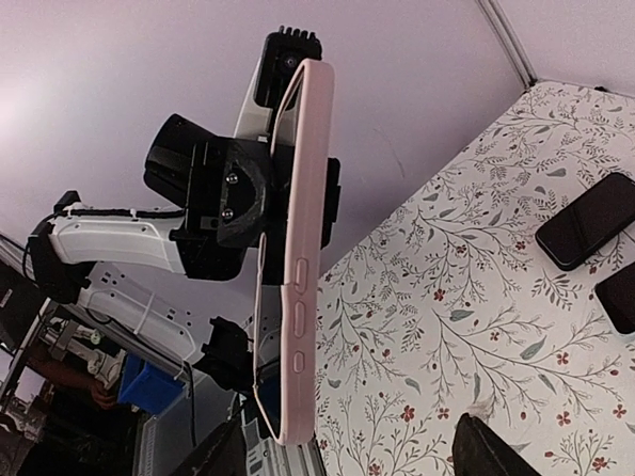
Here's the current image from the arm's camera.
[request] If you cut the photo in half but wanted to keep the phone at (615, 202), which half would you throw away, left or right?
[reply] left
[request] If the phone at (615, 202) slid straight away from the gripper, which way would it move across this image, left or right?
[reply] right
